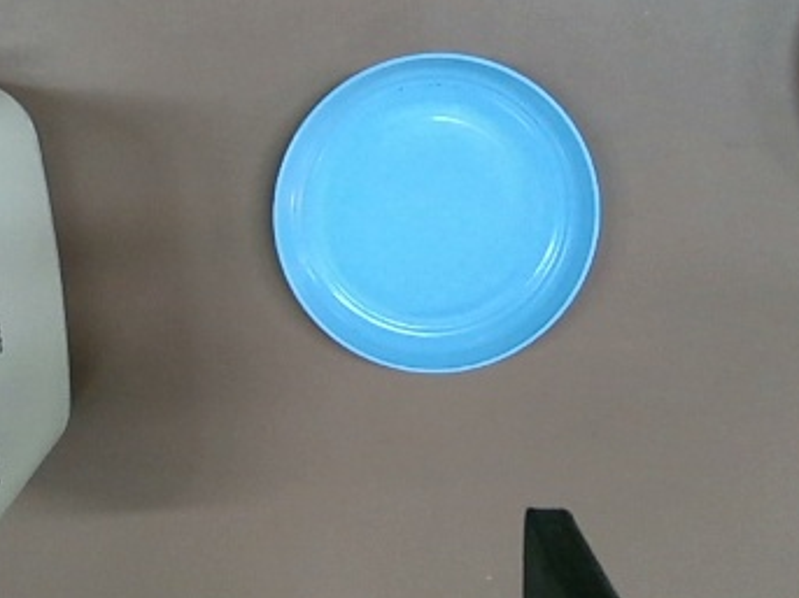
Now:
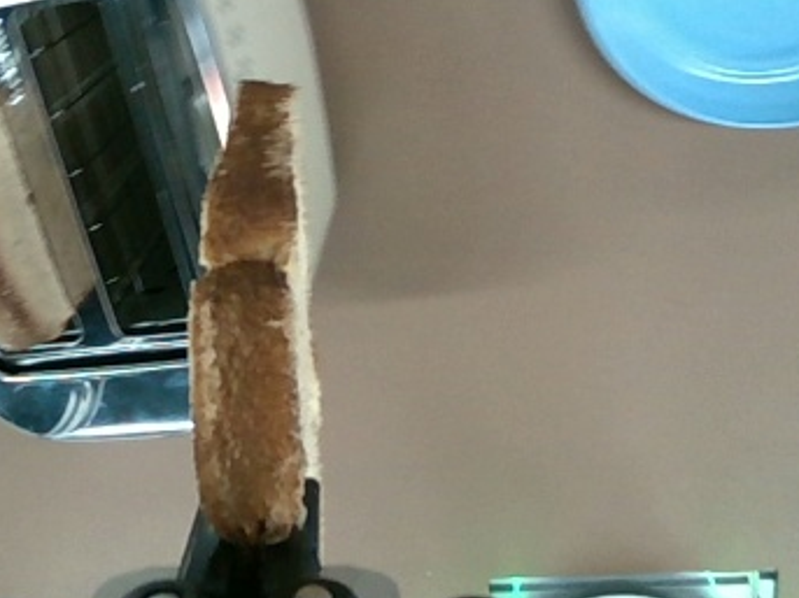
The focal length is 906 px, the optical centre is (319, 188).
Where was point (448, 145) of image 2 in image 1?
[175, 372]
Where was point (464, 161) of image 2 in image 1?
[188, 387]
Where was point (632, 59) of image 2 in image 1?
[321, 309]
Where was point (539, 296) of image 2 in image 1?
[250, 517]
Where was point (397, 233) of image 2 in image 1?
[127, 450]
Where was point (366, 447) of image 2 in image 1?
out of view
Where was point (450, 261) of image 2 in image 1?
[173, 479]
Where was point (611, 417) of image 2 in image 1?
out of view
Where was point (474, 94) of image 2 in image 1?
[198, 329]
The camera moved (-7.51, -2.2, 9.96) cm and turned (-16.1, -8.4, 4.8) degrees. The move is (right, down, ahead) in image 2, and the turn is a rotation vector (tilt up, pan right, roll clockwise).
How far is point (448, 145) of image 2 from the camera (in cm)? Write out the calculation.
In image 1: (175, 372)
Lens distortion: small
Corrected for the turn = (175, 372) rotated by (16.1, 8.4, -4.8) degrees = (316, 120)
Disparity in x = 316 - 448 = -132 px
Pixels from centre = 316 - 319 = -3 px
Depth = (focal length · move right - pixels from centre · move ahead) / disparity = (906 · (-7.51) - (-3) · 9.96) / (-132) = (-6804.06 - (-29.88)) / (-132) = -6774.18 / (-132) = 51.3 cm
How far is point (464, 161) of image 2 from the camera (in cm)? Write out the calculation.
In image 1: (188, 387)
Lens distortion: small
Corrected for the turn = (188, 387) rotated by (16.1, 8.4, -4.8) degrees = (330, 133)
Disparity in x = 330 - 464 = -134 px
Pixels from centre = 330 - 319 = 11 px
Depth = (focal length · move right - pixels from centre · move ahead) / disparity = (906 · (-7.51) - 11 · 9.96) / (-134) = (-6804.06 - 109.56) / (-134) = -6913.62 / (-134) = 51.6 cm
